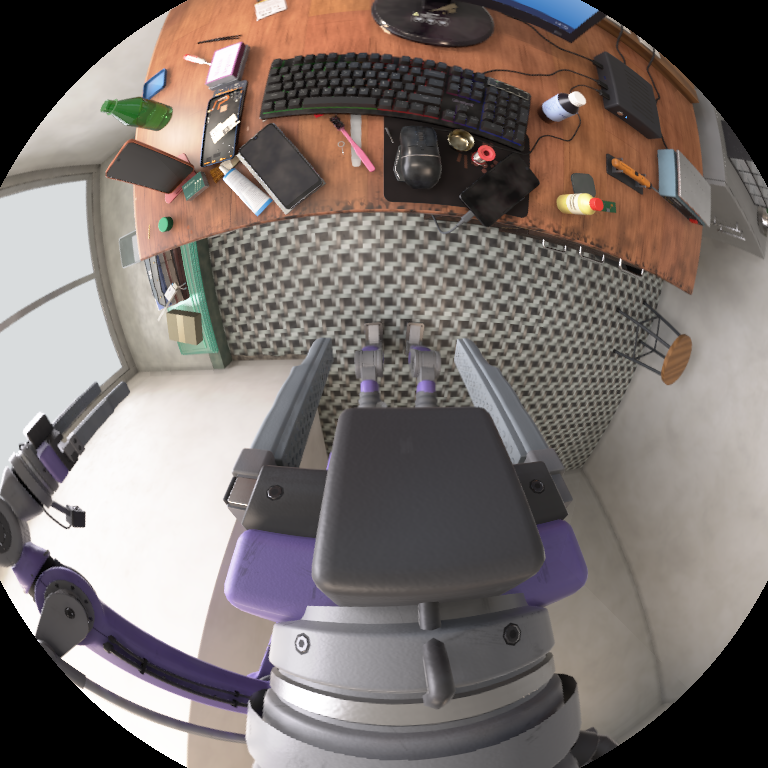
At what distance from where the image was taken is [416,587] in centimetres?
2.4

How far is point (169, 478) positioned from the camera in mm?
641

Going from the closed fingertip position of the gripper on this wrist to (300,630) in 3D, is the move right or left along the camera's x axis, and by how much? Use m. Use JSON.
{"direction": "left", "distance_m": 0.020}

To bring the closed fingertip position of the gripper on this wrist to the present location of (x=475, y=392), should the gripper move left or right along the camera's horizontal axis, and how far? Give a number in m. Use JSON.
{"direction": "right", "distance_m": 0.040}

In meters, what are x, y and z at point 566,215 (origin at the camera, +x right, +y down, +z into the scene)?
(0.337, -0.311, 0.324)

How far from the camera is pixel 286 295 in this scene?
1.15 meters

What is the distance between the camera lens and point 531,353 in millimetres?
1308

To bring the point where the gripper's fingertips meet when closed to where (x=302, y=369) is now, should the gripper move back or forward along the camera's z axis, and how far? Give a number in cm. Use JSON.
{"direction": "back", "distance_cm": 4.1}

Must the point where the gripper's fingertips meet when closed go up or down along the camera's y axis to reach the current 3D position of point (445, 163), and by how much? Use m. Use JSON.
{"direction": "up", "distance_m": 0.326}

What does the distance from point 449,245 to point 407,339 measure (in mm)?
496

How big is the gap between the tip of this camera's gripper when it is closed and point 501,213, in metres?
0.36

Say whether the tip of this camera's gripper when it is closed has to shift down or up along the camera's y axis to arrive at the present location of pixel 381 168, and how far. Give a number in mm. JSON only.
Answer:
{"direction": "up", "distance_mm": 314}

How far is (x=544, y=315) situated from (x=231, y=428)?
1.58 metres

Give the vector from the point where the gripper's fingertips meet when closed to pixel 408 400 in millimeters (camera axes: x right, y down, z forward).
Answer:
(134, 118, 1323)

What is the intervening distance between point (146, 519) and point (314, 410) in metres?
0.90

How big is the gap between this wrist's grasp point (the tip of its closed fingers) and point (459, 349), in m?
0.04

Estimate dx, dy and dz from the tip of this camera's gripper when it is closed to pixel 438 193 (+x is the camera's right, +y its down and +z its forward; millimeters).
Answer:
(80, -279, 162)

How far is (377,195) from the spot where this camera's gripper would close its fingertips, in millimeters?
323

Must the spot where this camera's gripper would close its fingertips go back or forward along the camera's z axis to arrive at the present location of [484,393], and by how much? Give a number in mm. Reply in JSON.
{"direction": "back", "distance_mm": 51}

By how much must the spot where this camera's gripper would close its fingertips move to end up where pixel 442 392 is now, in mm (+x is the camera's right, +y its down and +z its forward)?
(327, 71, 1291)
